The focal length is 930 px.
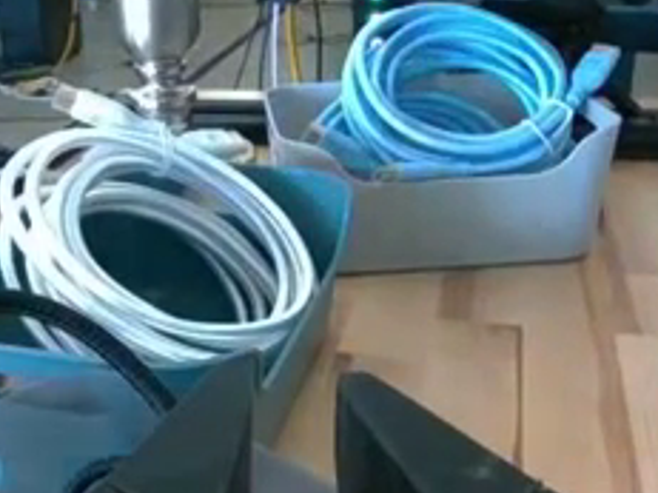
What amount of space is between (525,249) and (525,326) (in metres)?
0.07

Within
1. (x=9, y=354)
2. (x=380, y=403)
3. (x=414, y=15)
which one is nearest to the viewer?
(x=380, y=403)

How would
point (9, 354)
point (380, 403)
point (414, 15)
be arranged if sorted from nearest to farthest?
point (380, 403) < point (9, 354) < point (414, 15)

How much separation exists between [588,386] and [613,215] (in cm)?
19.6

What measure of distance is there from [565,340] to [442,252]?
0.312 ft

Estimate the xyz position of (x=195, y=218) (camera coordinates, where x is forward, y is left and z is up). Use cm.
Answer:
(46.2, 6.9, 1.4)

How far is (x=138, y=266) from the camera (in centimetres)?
47.2

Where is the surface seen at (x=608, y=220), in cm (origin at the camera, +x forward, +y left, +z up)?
(63.0, -17.9, 1.7)

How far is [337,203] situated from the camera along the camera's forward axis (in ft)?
1.64

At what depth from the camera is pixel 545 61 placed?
1.916ft

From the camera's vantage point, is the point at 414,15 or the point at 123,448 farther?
the point at 414,15

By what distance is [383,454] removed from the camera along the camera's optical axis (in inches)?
3.34

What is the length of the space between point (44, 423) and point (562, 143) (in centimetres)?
35.5

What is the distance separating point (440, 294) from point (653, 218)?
0.554ft

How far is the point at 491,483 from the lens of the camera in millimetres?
78

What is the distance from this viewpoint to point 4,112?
344.2cm

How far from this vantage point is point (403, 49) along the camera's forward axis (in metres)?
0.60

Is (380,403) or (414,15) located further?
(414,15)

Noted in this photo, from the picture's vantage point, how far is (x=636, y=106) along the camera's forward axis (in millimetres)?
737

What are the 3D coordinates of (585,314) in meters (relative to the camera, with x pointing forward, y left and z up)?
(0.532, -0.139, -0.038)

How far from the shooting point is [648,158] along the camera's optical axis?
0.72 meters

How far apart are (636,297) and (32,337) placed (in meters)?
0.34

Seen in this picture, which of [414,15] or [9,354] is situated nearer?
[9,354]
